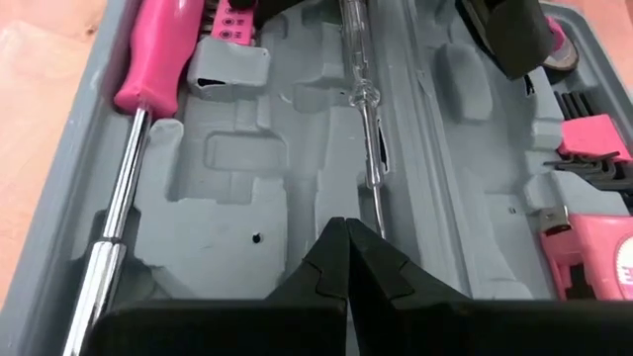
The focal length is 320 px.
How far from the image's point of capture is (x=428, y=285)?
6.3cm

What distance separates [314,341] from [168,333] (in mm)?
16

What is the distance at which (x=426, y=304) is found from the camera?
55 mm

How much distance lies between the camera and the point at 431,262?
0.364ft

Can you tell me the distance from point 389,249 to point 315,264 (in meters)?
0.021

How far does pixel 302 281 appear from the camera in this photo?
6.4 centimetres

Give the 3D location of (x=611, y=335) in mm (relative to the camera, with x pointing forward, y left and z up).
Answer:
(36, -33, -17)

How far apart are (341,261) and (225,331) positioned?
0.138 feet

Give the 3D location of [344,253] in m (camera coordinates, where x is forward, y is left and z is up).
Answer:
(0.079, -0.006, -0.018)

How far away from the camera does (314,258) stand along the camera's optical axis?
0.075 m

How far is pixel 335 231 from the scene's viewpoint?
0.094 meters

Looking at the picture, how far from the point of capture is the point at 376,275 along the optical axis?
0.228 feet

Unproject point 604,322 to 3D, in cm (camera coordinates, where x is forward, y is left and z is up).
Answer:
(3.5, -3.2, -1.6)

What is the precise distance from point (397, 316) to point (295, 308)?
0.104 feet

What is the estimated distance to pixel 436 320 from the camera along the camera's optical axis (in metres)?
0.044

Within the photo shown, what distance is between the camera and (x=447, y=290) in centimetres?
6.2
